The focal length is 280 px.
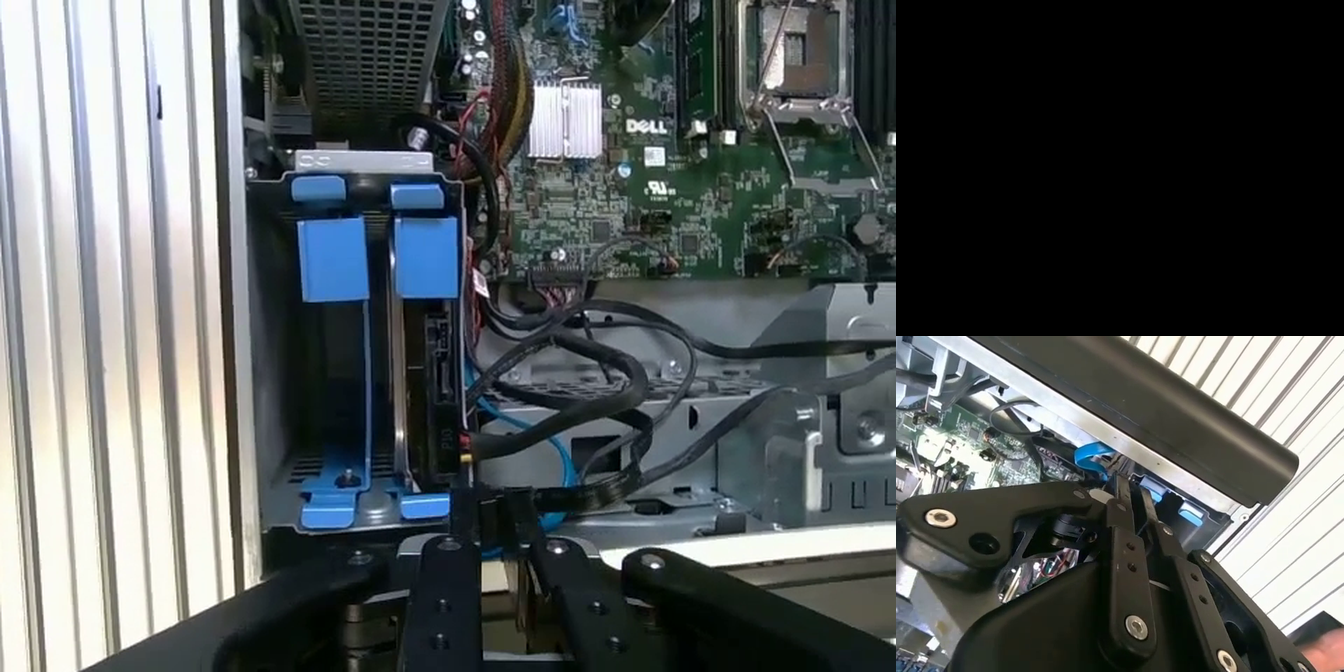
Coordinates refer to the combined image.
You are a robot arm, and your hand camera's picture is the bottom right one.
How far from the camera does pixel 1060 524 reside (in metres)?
0.11

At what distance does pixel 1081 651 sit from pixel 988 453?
322mm

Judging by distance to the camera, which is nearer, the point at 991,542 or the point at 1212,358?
the point at 991,542

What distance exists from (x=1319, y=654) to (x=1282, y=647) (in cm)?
68.6

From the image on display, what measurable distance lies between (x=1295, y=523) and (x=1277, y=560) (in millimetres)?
59

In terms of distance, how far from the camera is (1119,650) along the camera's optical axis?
6.0 centimetres

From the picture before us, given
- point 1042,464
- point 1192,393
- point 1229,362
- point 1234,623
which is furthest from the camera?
point 1042,464

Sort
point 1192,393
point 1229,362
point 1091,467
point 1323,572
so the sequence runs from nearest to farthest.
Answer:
point 1192,393
point 1091,467
point 1229,362
point 1323,572

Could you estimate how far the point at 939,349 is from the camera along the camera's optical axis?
15.3 centimetres

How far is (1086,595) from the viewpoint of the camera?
0.08 m

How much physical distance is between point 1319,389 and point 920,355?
0.36 m

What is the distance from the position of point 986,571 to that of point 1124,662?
0.04m

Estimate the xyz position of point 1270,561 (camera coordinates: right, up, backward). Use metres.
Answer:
(0.205, -0.078, -0.371)

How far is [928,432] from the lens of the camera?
0.33 m

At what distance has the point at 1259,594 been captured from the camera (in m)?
0.40

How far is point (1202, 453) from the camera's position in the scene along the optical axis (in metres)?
0.15

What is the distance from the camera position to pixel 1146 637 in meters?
0.06

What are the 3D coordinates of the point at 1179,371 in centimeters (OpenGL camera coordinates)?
(6.2, 13.5, -28.4)

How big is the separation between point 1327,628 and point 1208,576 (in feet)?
2.11

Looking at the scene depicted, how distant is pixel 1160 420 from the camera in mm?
145

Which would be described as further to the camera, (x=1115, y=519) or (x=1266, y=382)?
(x=1266, y=382)

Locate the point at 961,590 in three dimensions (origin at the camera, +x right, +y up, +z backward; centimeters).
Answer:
(-3.8, -2.1, -6.7)

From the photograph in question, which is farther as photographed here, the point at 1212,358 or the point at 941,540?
the point at 1212,358
